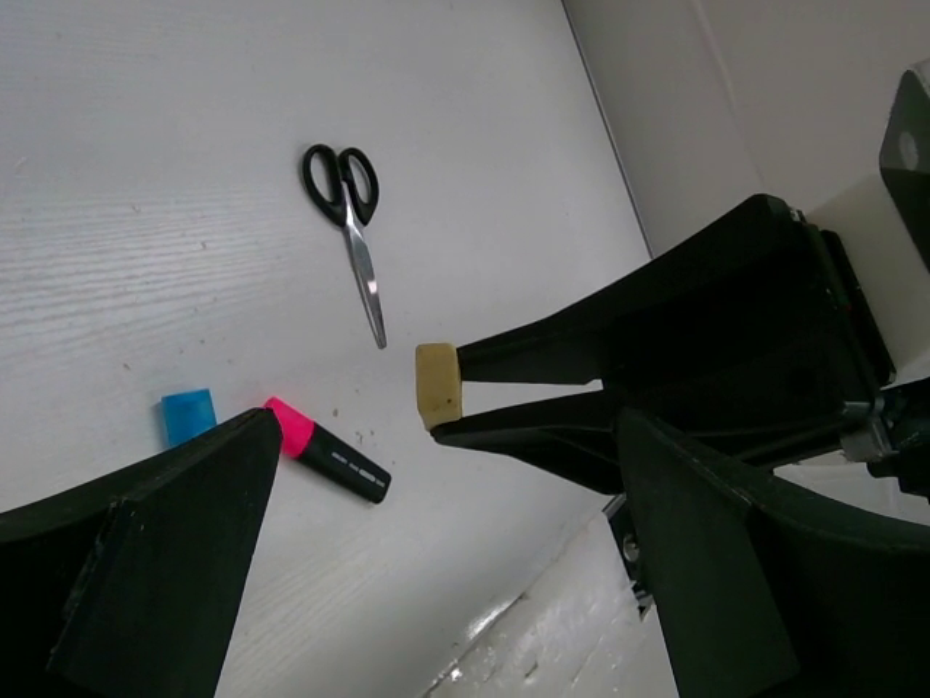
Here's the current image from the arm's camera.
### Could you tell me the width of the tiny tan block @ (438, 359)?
Looks like 0.013 meters.

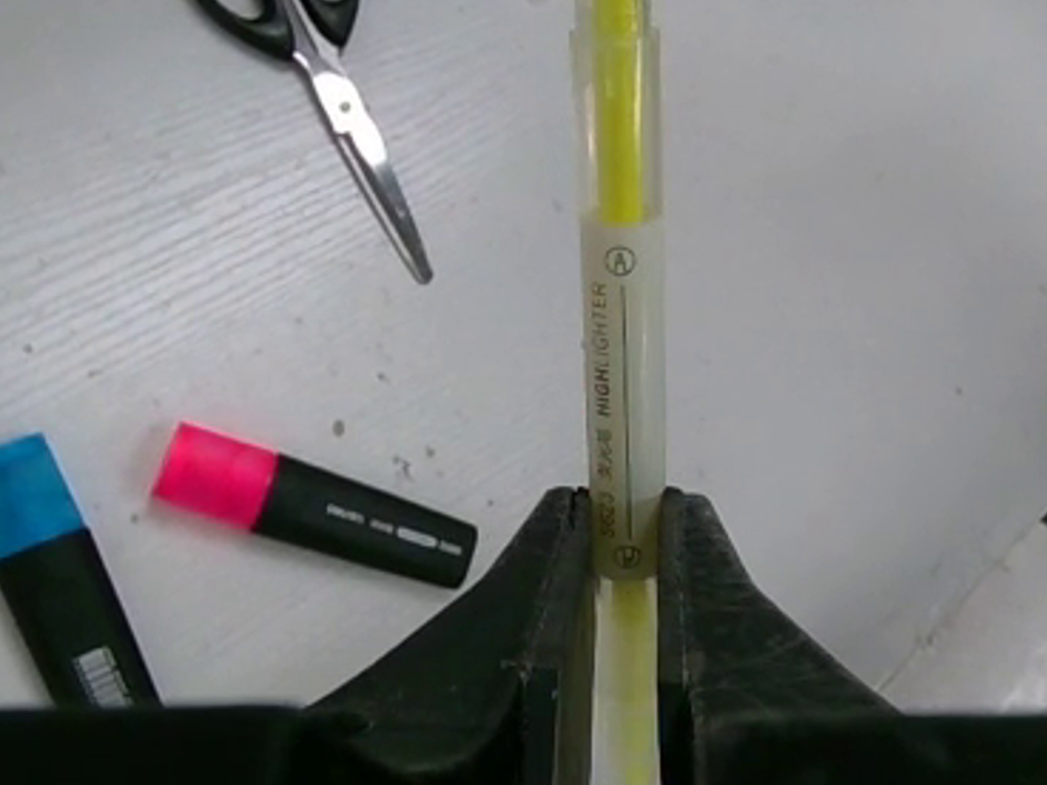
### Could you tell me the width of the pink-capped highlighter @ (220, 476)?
Looks like 0.026 meters.

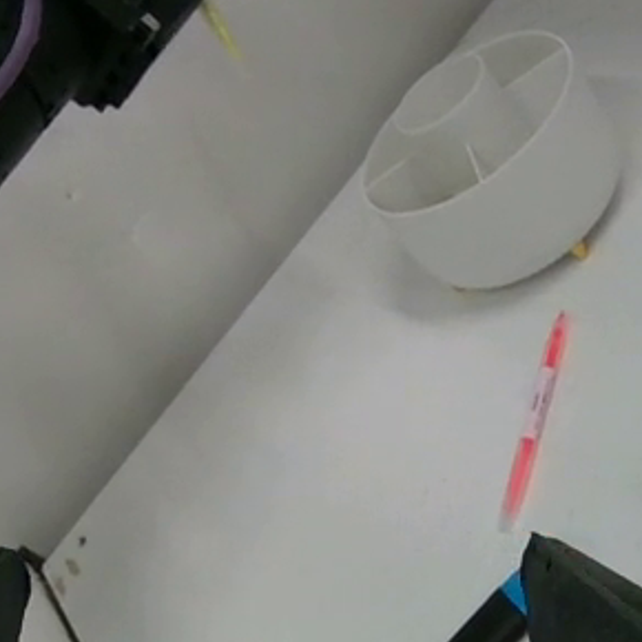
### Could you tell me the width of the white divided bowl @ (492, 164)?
Looks like 0.137 meters.

